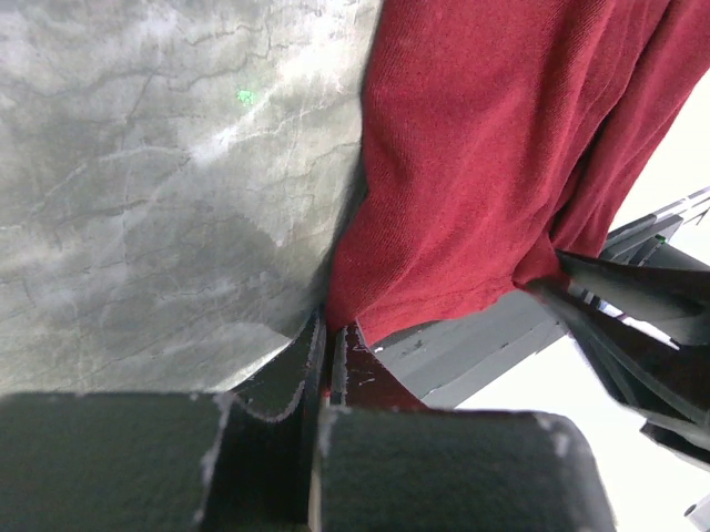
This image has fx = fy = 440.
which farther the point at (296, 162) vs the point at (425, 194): the point at (425, 194)
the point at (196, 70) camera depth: 80mm
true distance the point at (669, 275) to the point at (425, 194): 127mm
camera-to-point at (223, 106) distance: 87mm
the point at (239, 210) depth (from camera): 105mm
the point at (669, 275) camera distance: 182mm
